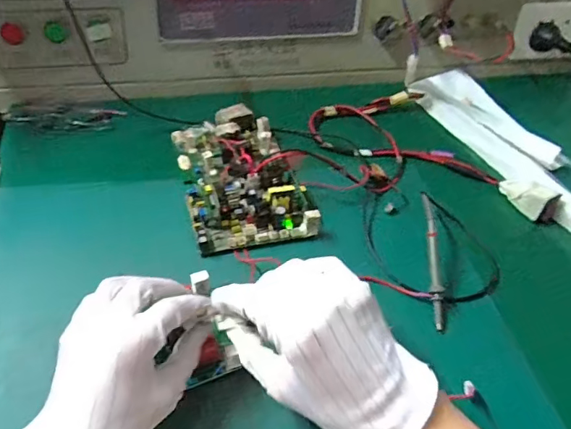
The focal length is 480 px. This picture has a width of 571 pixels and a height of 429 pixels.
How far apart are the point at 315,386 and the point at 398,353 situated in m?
0.068

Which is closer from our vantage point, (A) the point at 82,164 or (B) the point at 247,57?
(A) the point at 82,164

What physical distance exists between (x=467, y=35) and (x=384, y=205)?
33.3 cm

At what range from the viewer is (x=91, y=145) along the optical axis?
1.870ft

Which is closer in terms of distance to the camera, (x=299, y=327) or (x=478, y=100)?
(x=299, y=327)

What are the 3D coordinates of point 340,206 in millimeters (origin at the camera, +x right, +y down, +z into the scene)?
(57, -9, 526)

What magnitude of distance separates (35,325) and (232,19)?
1.456ft

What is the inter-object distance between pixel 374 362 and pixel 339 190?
25.9 centimetres

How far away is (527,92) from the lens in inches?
30.55

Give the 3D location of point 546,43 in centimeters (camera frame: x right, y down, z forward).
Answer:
(36.3, -24.0, 73.0)

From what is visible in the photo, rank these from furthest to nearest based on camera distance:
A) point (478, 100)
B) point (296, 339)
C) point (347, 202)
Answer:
1. point (478, 100)
2. point (347, 202)
3. point (296, 339)

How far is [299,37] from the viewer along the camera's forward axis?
26.09 inches

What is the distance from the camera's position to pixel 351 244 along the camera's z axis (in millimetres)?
507

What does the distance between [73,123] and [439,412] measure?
50.7 centimetres

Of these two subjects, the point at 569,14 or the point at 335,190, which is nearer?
the point at 335,190

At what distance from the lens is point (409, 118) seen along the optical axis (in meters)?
0.693

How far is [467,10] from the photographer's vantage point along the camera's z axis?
70.9 centimetres

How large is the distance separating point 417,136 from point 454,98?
0.086m

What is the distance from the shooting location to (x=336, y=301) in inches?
12.19

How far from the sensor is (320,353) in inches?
11.43

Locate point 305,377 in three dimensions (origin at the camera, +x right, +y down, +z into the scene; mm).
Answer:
(11, 100, 297)

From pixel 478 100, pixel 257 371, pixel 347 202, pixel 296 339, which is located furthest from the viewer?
pixel 478 100

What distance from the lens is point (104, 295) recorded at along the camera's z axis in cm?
33.5
